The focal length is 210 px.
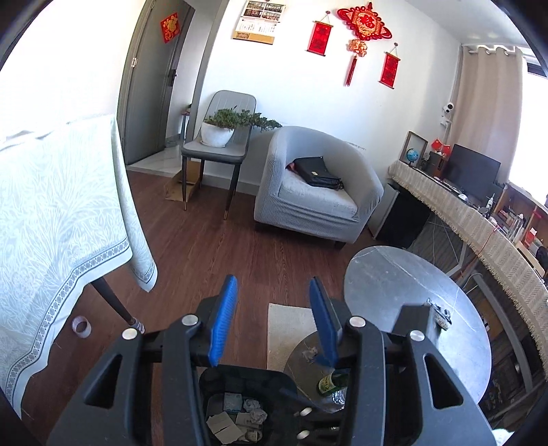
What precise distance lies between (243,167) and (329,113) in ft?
2.719

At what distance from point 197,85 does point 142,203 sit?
100.7cm

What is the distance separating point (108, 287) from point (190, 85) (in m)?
2.614

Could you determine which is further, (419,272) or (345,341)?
(419,272)

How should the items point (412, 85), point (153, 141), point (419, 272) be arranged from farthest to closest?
point (153, 141), point (412, 85), point (419, 272)

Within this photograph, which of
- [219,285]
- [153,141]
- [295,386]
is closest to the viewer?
[295,386]

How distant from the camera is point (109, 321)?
57.9 centimetres

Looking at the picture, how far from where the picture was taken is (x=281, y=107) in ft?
4.666

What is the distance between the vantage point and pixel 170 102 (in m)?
2.102

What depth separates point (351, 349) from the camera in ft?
0.211

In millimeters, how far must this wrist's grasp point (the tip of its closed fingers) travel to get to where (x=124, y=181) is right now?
368

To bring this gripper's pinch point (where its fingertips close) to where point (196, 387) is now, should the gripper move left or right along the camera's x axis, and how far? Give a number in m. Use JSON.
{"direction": "left", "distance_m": 0.023}

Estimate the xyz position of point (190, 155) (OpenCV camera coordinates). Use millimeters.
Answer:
(-496, -434, 1158)

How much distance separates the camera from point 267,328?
793 millimetres

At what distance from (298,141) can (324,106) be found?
1.287 feet

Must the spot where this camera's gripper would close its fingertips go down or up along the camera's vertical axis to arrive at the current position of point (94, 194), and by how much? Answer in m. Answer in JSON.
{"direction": "up", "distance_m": 0.090}

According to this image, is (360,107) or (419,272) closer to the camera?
(419,272)

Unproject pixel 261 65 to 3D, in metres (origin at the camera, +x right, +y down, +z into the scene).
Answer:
(-0.083, -1.217, 1.245)

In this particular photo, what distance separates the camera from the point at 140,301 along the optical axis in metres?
0.718

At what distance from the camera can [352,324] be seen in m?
0.075

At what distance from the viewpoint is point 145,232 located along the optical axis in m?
1.068

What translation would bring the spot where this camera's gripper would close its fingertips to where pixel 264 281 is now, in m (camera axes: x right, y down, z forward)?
(-0.038, 0.232, 0.881)

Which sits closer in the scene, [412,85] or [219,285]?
[219,285]

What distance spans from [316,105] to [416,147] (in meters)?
0.992

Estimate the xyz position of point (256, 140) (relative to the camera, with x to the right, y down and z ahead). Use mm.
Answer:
(-119, -666, 1528)

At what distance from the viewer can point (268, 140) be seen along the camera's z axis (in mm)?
1521

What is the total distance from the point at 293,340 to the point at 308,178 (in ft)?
3.060
